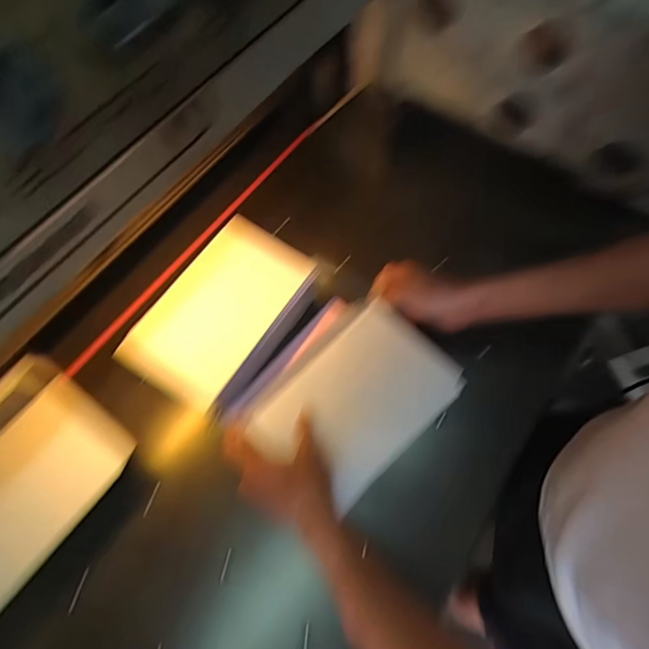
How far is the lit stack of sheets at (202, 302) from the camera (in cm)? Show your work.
Endpoints: (281, 240), (163, 391)
True size ≈ 25.8 cm
Size in the image = √((281 − 163)² + (391 − 240)²) = 192 px
Focal length ≈ 410 px
Depth = focal length × true size ÷ size in the image = 410 × 25.8 ÷ 192 = 55.1 cm
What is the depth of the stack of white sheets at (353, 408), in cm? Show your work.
Endpoints: (405, 319), (272, 456)
True size ≈ 22.0 cm
Size in the image = √((405 − 272)² + (456 − 319)²) = 191 px
Depth = focal length × true size ÷ size in the image = 410 × 22.0 ÷ 191 = 47.2 cm
